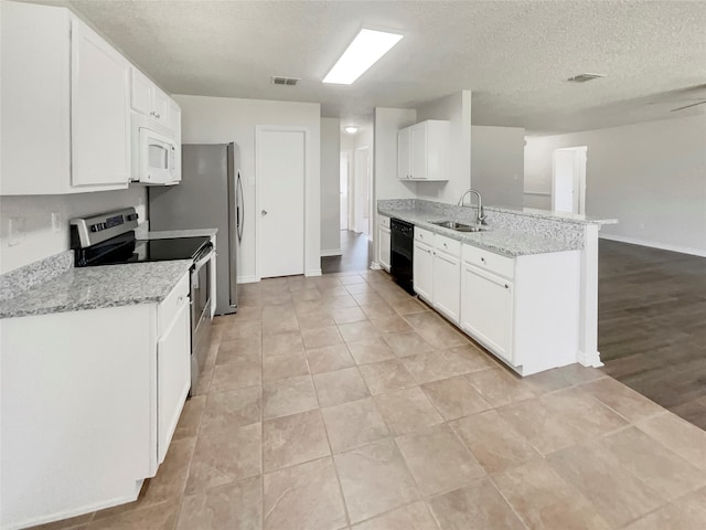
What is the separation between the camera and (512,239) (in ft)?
9.91

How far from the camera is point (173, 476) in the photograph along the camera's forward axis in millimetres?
1770

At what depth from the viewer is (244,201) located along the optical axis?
194 inches

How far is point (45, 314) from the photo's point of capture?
146 cm

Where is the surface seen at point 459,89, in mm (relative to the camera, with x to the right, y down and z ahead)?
(1272, -2089, 4426)

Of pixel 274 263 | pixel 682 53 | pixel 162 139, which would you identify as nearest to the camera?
pixel 162 139

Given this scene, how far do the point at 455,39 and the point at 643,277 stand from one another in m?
4.45

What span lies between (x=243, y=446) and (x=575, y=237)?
2.63 m

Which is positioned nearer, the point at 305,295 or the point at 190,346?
the point at 190,346

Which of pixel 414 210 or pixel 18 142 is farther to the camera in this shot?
pixel 414 210

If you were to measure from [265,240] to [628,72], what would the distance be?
4.59m

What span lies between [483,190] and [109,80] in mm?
7034

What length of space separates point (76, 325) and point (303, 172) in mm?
4030

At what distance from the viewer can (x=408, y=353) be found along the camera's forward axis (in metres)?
3.03

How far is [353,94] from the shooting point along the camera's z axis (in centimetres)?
461

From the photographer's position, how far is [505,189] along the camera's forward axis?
775 centimetres

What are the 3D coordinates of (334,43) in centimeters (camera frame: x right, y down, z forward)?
(-14, -175, 294)

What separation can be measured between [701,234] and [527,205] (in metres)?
4.01

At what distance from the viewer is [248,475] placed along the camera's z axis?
1781mm

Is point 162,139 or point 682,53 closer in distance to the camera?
point 162,139

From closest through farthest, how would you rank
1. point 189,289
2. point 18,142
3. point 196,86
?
1. point 18,142
2. point 189,289
3. point 196,86

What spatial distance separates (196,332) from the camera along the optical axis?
2.52 m

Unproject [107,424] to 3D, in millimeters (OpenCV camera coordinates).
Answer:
(-1038, 674, 1566)
